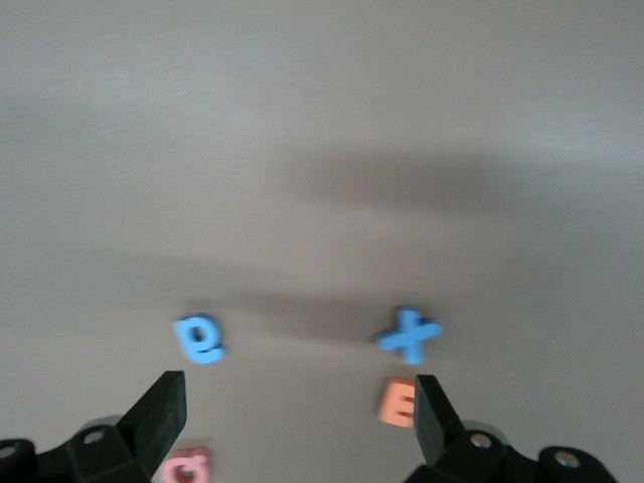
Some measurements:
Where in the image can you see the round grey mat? not in this picture
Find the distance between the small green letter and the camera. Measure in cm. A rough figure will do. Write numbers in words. no small green letter in view
